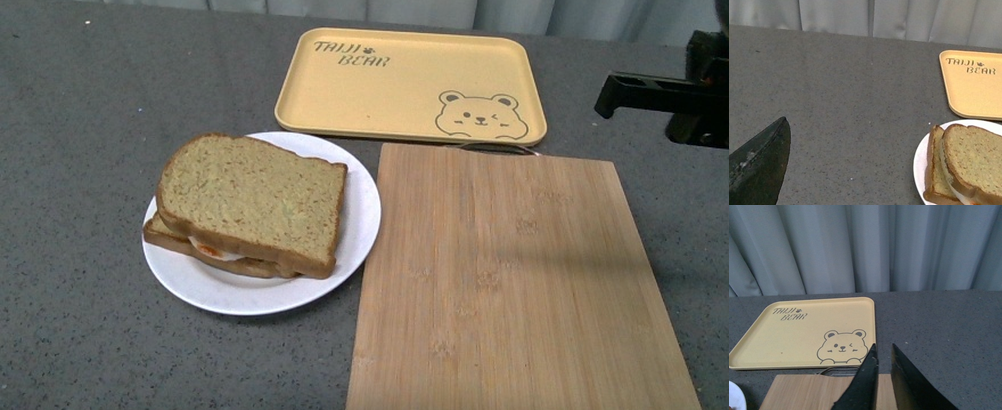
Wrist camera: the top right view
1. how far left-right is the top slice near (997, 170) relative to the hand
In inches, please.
right by 4.8 inches
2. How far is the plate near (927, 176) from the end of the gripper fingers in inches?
11.4 inches
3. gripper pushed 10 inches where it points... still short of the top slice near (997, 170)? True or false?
false
